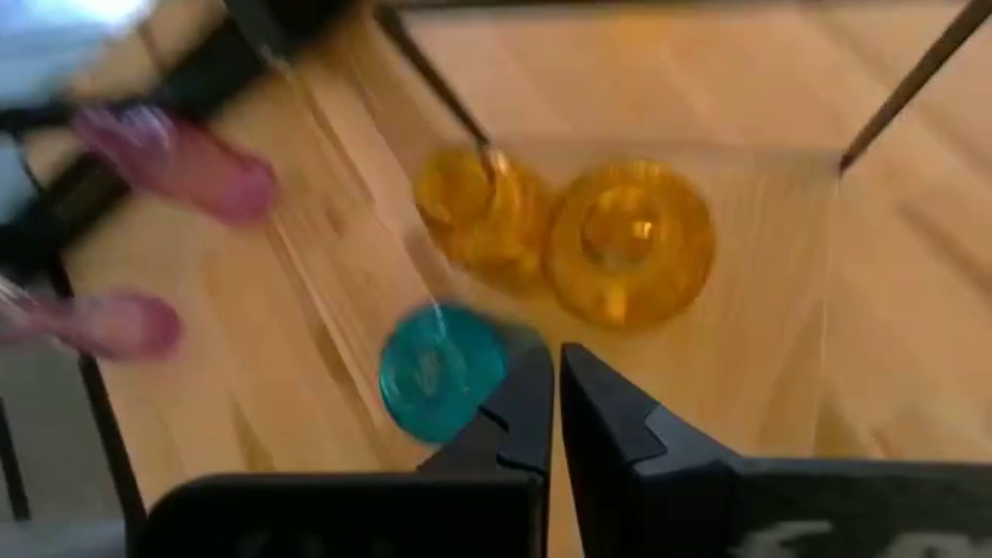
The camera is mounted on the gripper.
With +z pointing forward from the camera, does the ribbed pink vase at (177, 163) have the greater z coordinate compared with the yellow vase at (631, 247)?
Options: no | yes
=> yes
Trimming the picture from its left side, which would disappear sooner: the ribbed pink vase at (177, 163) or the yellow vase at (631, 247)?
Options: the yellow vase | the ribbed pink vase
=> the ribbed pink vase
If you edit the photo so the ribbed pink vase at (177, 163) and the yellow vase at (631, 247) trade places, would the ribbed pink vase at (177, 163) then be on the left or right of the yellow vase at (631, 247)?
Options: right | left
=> right
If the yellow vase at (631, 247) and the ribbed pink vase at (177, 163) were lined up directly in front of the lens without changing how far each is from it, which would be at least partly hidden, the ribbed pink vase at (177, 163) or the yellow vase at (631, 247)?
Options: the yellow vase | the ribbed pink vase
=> the ribbed pink vase
